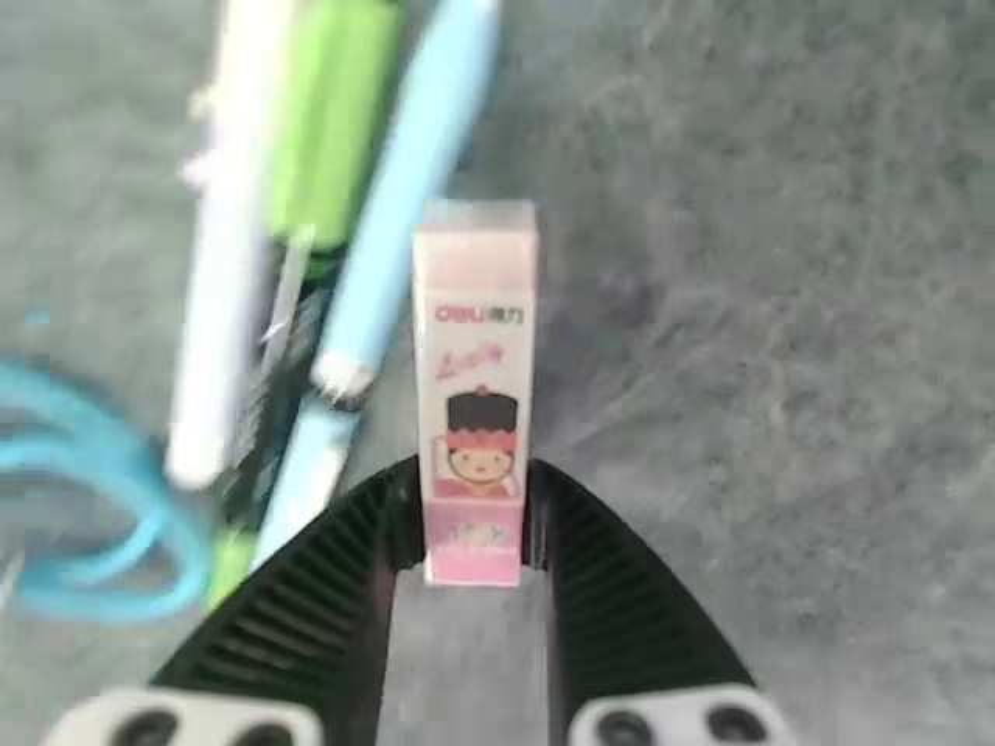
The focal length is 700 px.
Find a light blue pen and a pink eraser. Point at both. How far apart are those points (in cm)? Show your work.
Light blue pen: at (397, 202), depth ~ 12.4 cm
Pink eraser: at (474, 389), depth ~ 10.5 cm
Gap across the image ~ 3.6 cm
Depth gap = 12.4 - 10.5 = 1.9 cm
Total distance = sqrt(gap across the image**2 + depth gap**2) = sqrt(3.6**2 + 1.9**2) = 4.1 cm
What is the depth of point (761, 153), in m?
0.133
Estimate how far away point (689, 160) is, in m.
0.133
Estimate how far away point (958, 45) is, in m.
0.124
